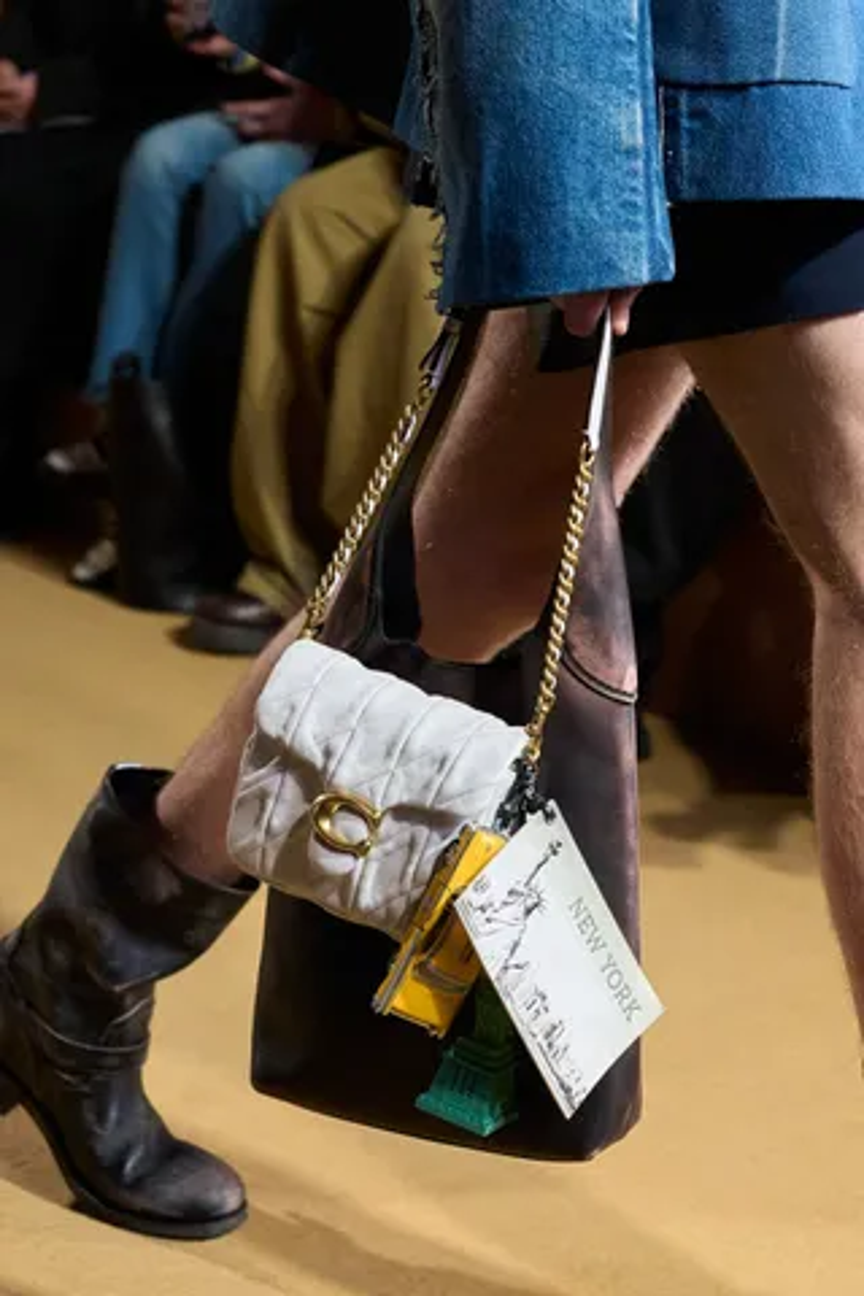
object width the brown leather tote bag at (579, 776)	25 cm
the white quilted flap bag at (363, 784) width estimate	20 cm
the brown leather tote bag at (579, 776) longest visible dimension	56 cm
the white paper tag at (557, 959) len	16 cm
